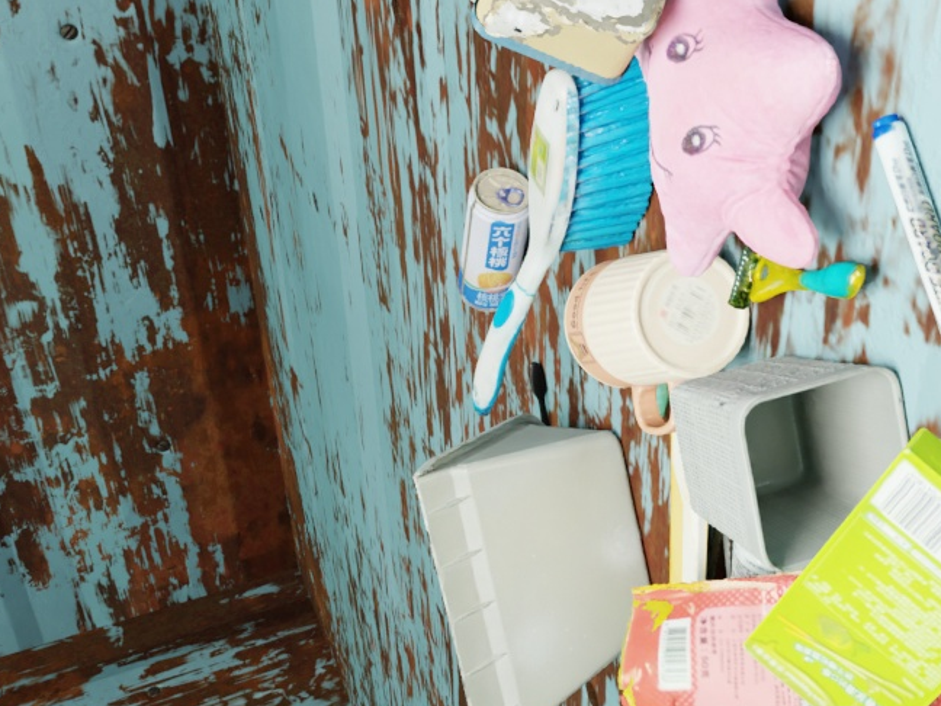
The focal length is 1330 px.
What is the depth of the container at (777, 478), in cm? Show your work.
Opposite edges: (675, 438), (908, 438)
Real size parallel to the image plane ≈ 12.4 cm
Apparent size = 908 − 675 = 233 px
Depth = focal length × real size ÷ apparent size = 1330 × 12.4 ÷ 233 = 70.8 cm
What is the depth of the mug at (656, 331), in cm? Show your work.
Opposite edges: (599, 381), (722, 260)
Real size parallel to the image plane ≈ 10.7 cm
Apparent size = √((722 − 599)² + (381 − 260)²) = 173 px
Depth = focal length × real size ÷ apparent size = 1330 × 10.7 ÷ 173 = 82.3 cm
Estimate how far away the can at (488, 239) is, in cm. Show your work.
Opposite edges: (503, 167), (485, 311)
Real size parallel to the image plane ≈ 12.3 cm
Apparent size = √((503 − 485)² + (311 − 167)²) = 145 px
Depth = focal length × real size ÷ apparent size = 1330 × 12.3 ÷ 145 = 112.8 cm
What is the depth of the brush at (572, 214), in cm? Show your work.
Opposite edges: (565, 71), (485, 415)
Real size parallel to the image plane ≈ 24.3 cm
Apparent size = √((565 − 485)² + (415 − 71)²) = 353 px
Depth = focal length × real size ÷ apparent size = 1330 × 24.3 ÷ 353 = 91.6 cm
